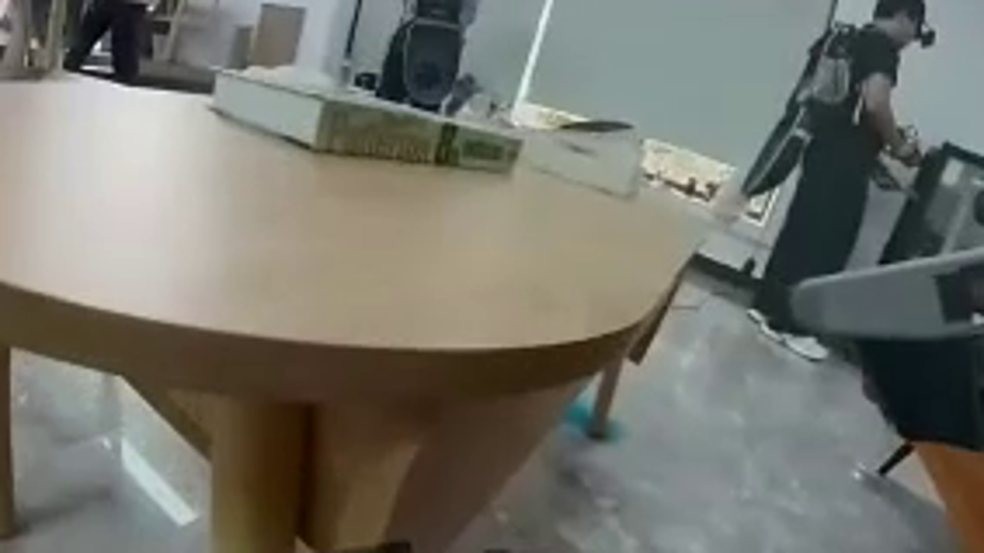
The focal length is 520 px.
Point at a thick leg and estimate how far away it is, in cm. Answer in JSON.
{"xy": [255, 439], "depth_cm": 17.5}
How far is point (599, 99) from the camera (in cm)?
324.3
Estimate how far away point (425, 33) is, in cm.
232.7
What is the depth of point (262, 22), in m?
4.26
